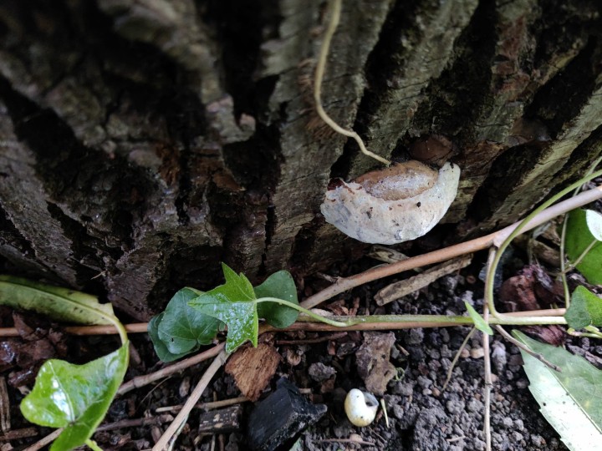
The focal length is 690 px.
<question>At what distance from the camera does the wood chip near (420,280) appear?</question>
<answer>0.265 m</answer>
<question>How far away does the white mushroom cap near (392,213) sit from the point where this was shot?</question>
<answer>0.215 m</answer>
<question>Guess how far the surface at (201,326) is from the lens.</question>
<answer>0.227 m</answer>
<question>Which of the surface at (280,129) and the surface at (523,254) is the camera farther from?</question>
<answer>the surface at (523,254)</answer>
<question>Of the thin twig near (169,370) and the surface at (185,213), which has the smaller depth?</question>
<answer>the surface at (185,213)</answer>
<question>I want to know how far the white mushroom cap near (392,213) is from the thin twig near (169,370).</question>
<answer>0.094 m</answer>
<question>what depth is the vine stem near (410,317) at</question>
<answer>0.246 m</answer>
<question>What distance is there between the surface at (201,326) and the vine stem near (410,317)?</question>
<answer>0.074 m</answer>
